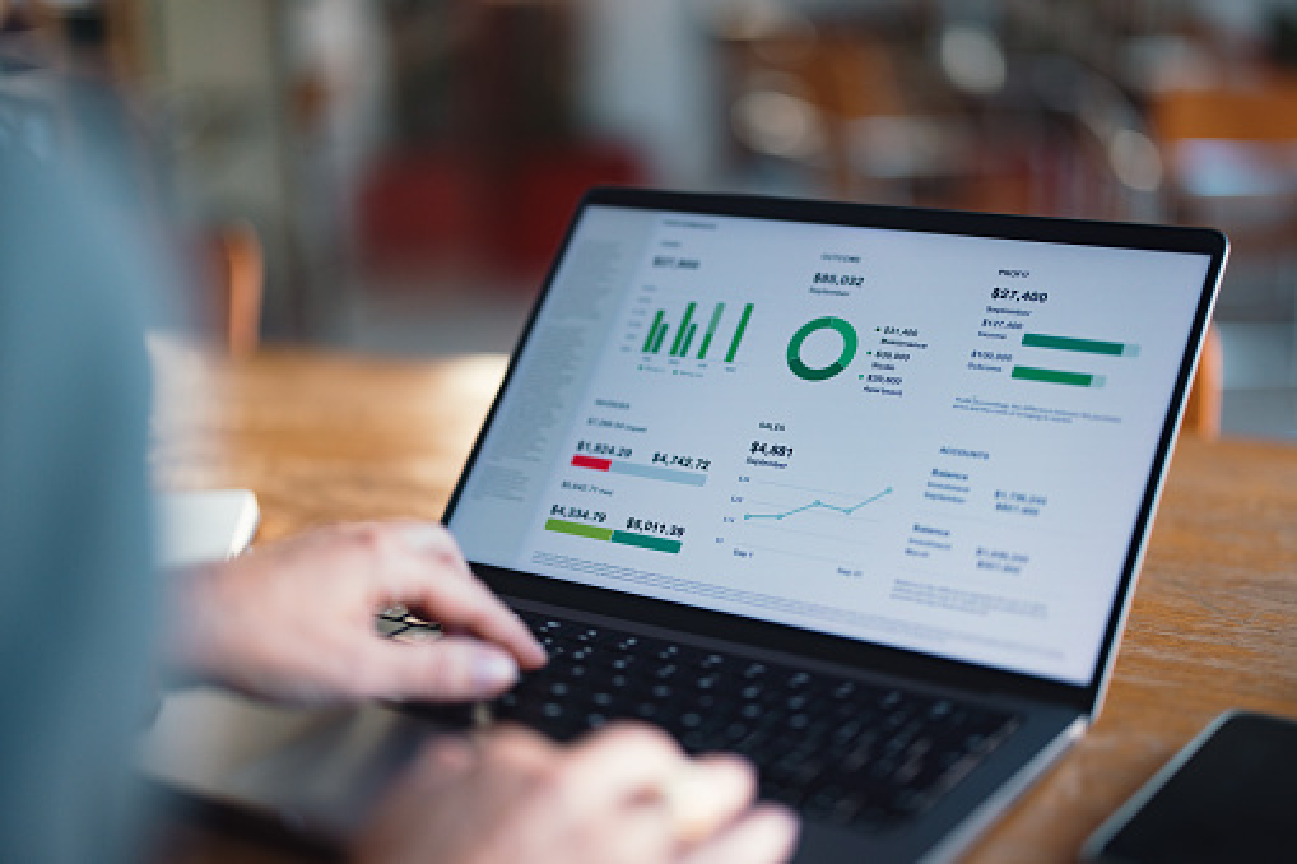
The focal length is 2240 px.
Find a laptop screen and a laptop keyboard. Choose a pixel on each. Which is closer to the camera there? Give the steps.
Laptop screen: at (839, 429), depth ≈ 99.6 cm
Laptop keyboard: at (760, 720), depth ≈ 86.5 cm
Depths: 86.5 < 99.6
Answer: laptop keyboard
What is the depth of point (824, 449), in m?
0.994
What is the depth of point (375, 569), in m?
0.884
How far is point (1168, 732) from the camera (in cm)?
89.8
